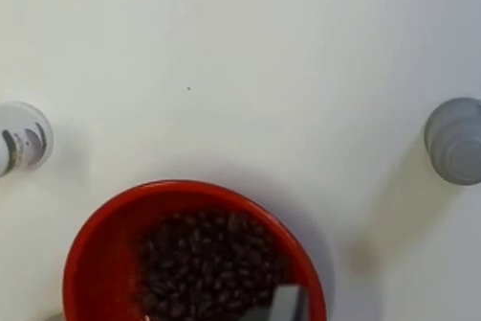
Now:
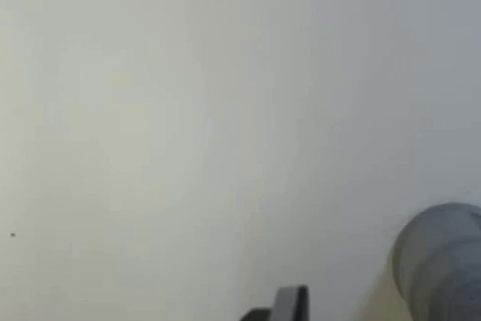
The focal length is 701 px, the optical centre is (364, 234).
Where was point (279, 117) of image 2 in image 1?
[365, 30]
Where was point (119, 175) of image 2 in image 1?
[259, 57]
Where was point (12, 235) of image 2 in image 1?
[189, 88]
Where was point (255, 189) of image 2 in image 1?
[344, 75]
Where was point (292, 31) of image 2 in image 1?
out of view
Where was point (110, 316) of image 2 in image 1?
[245, 147]
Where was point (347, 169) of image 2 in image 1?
[404, 68]
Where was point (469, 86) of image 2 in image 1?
out of view
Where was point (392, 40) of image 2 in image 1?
out of view
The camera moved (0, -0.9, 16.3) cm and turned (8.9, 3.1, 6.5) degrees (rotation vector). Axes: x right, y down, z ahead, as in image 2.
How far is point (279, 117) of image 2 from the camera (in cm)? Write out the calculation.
Same point in image 1: (365, 30)
Lens distortion: small
With the camera's turn undone = (365, 30) rotated by (-8.9, -3.1, -6.5) degrees = (311, 147)
Parallax in x = 311 − 279 = 32 px
Pixels from centre = 311 − 364 = -53 px
Depth = (focal length × move right − pixels from centre × move ahead) ÷ parallax = (701 × 0 − (-53) × 16.3) ÷ 32 = (0 − (-863.9)) ÷ 32 = 863.9 ÷ 32 = 27.0 cm
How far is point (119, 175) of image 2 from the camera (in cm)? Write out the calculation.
Same point in image 1: (259, 57)
Lens distortion: small
With the camera's turn undone = (259, 57) rotated by (-8.9, -3.1, -6.5) degrees = (210, 183)
Parallax in x = 210 − 119 = 91 px
Pixels from centre = 210 − 364 = -154 px
Depth = (focal length × move right − pixels from centre × move ahead) ÷ parallax = (701 × 0 − (-154) × 16.3) ÷ 91 = (0 − (-2510.2)) ÷ 91 = 2510.2 ÷ 91 = 27.6 cm
